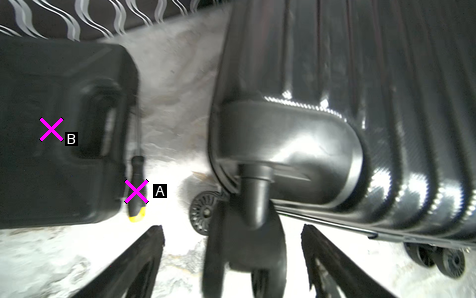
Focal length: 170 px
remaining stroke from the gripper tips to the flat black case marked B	12.0 cm
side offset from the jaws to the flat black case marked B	21.8 cm left
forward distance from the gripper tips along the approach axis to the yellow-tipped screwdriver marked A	12.1 cm
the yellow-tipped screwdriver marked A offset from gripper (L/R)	14.1 cm left
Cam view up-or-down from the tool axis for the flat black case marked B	Up
